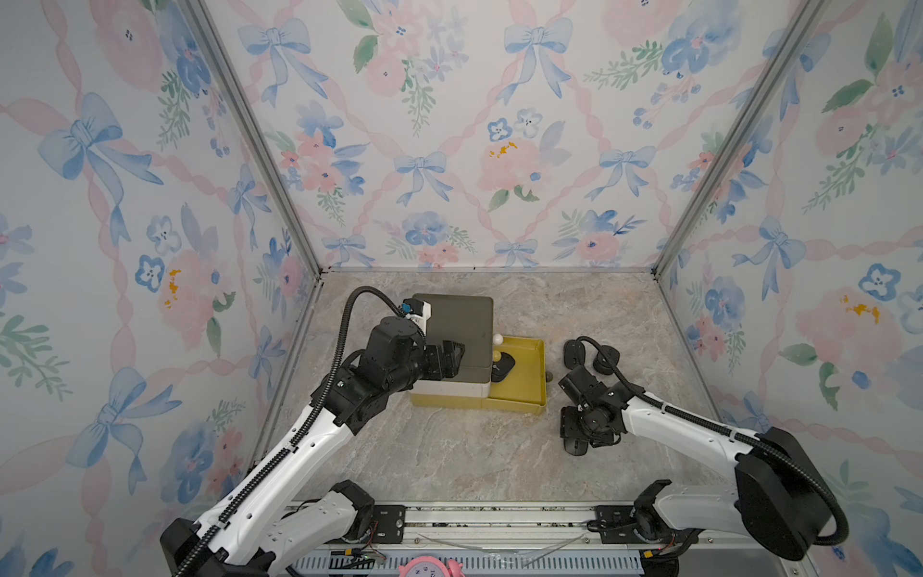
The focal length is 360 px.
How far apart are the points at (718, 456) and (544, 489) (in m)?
0.431
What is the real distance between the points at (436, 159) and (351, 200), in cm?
28.8
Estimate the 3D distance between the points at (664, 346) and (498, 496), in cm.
64.0
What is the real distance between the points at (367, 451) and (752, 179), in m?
1.140
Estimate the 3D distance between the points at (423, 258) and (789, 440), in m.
1.022
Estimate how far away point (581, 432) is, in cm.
76.7
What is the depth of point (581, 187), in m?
1.040
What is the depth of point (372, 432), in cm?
88.6
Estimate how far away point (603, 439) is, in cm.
77.0
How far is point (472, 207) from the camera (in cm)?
108.9
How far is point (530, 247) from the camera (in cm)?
121.3
